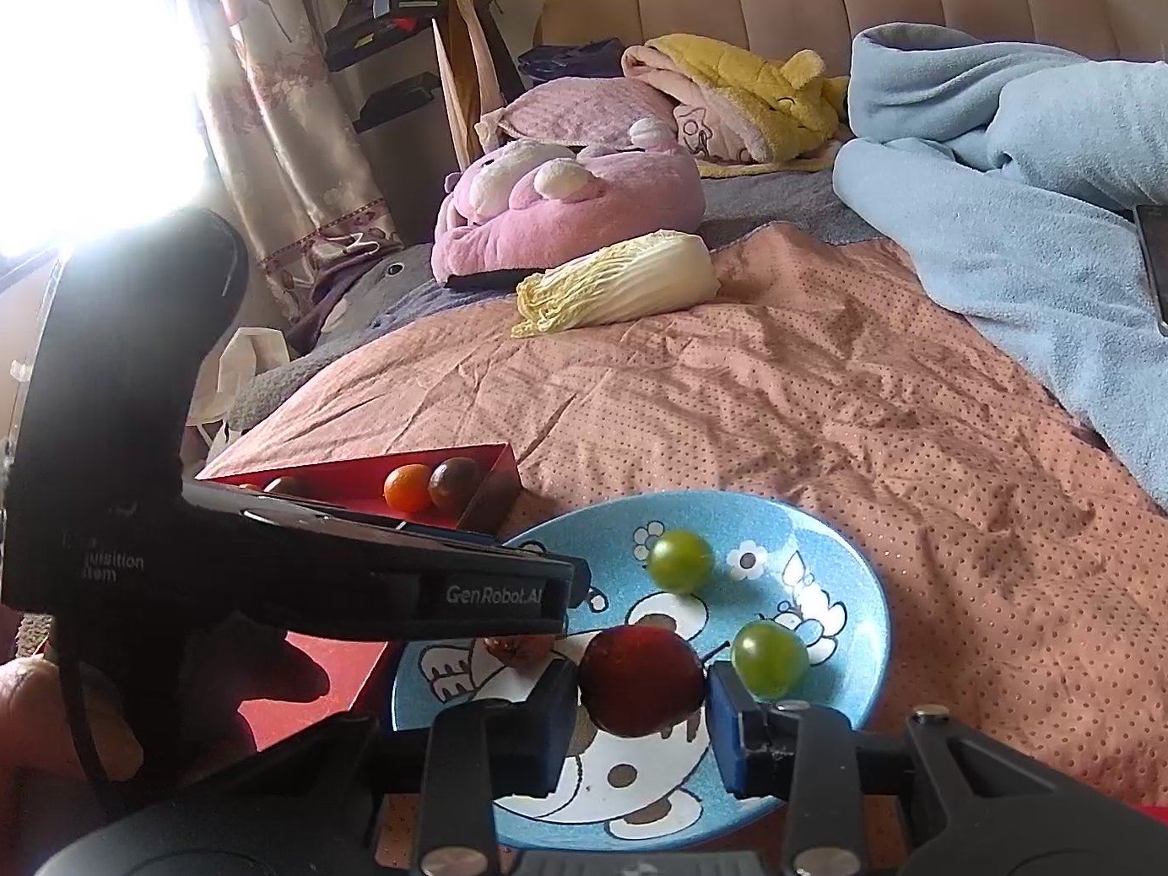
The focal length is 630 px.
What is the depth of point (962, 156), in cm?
62.8
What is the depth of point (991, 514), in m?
0.28
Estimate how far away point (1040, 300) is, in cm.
34.5
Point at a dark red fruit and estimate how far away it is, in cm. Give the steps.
Pixel: (640, 681)
Edge pixels: (632, 624), (650, 733)
Apparent span = √((650 − 632)² + (733 − 624)²) = 110 px
Real span ≈ 2.5 cm
Depth = focal length × real span ÷ apparent span = 630 × 2.5 ÷ 110 = 14.3 cm
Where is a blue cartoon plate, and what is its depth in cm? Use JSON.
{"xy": [837, 590], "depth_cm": 25.7}
